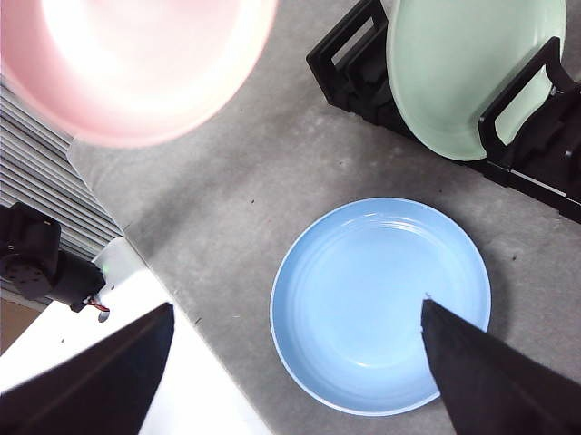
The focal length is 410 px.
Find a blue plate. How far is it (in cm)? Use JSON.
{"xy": [358, 274], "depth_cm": 39.9}
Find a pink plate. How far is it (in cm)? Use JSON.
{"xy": [123, 72], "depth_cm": 28.2}
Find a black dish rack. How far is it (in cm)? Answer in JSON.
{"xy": [539, 165], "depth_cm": 37.4}
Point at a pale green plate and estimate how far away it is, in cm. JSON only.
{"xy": [455, 50], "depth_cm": 36.3}
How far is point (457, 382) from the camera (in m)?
0.10
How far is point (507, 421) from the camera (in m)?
0.08
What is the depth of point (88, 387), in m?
0.08
